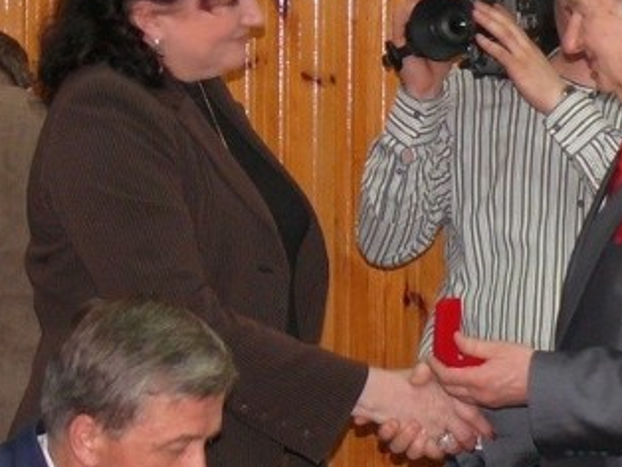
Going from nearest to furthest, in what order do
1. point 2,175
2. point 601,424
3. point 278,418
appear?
point 601,424 < point 278,418 < point 2,175

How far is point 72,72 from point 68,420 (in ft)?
2.13

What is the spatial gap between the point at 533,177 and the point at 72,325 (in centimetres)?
84

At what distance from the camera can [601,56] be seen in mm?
2493

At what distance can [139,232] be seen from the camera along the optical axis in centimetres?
273

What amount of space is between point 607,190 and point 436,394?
483 mm

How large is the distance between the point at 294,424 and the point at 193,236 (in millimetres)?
310

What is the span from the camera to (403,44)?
323cm

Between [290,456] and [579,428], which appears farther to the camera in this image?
[290,456]

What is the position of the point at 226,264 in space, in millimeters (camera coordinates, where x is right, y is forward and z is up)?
(-122, 2843, -45)

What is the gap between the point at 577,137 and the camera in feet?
9.94

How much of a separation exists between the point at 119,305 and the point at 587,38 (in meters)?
0.69

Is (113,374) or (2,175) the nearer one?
(113,374)

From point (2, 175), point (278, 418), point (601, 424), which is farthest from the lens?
point (2, 175)

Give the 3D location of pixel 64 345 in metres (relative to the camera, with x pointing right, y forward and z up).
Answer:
(-0.31, 2.48, -0.14)

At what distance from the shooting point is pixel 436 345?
2734 mm

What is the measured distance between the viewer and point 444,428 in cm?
288

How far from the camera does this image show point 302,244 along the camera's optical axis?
9.86 feet

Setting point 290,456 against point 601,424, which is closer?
point 601,424

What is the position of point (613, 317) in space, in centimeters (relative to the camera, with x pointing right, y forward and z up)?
(37, 241, -10)

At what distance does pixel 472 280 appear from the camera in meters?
3.21

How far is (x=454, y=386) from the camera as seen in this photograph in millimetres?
2518

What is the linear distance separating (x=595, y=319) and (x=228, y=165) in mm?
681
